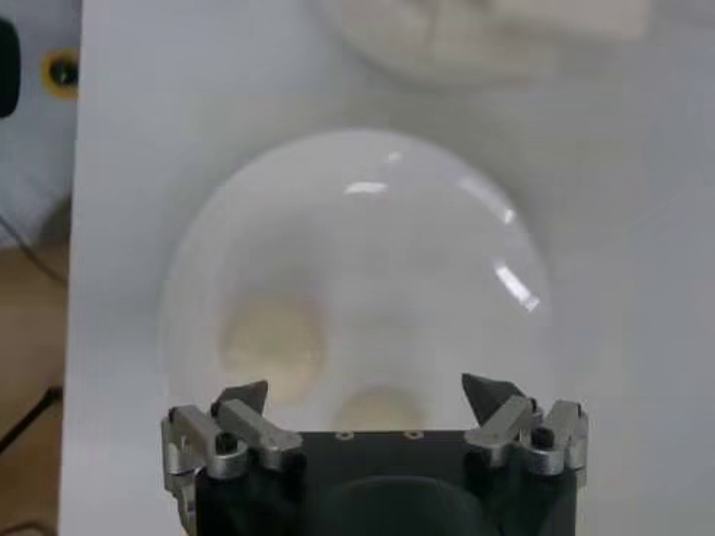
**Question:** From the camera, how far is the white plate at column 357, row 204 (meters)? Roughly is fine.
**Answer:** 0.39 meters

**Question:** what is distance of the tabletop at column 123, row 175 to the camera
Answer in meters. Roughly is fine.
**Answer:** 0.36 meters

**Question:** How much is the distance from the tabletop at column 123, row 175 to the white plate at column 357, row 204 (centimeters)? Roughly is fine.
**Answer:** 18 centimeters

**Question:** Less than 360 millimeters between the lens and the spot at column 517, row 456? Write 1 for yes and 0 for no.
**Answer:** 1

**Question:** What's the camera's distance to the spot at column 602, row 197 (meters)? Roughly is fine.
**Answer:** 0.44 meters

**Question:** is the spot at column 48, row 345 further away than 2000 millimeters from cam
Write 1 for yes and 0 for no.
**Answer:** 0

